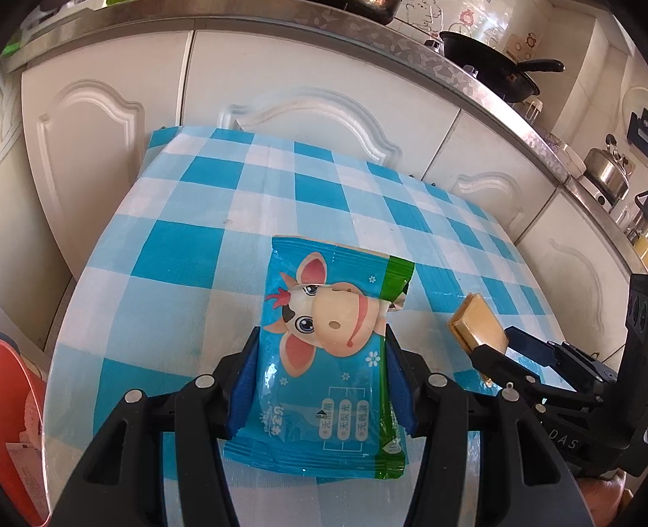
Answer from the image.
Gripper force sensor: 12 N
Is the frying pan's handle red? No, it's black.
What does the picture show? Black gripper jaws hold a blue packet with a cartoon cow over a checked tablecloth in a kitchen, while another gripper holds a small tan block.
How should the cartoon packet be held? Gently, without crushing or tearing it.
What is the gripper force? The gripper force is 12 N.
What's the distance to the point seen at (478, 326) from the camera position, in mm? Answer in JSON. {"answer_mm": 159}
